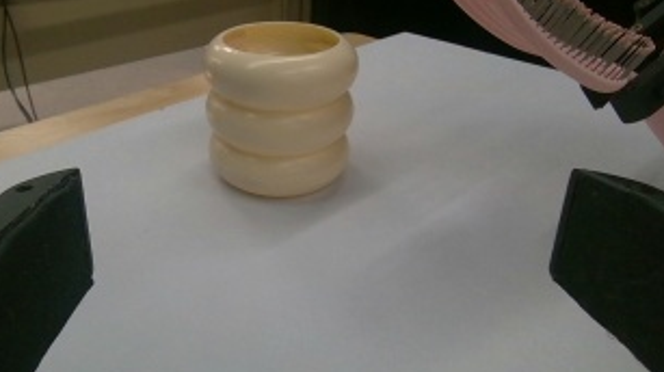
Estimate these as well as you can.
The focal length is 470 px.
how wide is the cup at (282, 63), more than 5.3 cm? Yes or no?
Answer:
Yes.
